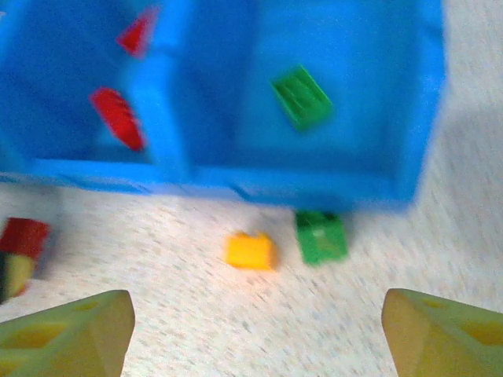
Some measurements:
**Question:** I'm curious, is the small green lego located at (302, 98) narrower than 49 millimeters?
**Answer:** Yes

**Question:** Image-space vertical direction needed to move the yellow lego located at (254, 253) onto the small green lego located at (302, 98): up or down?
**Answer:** up

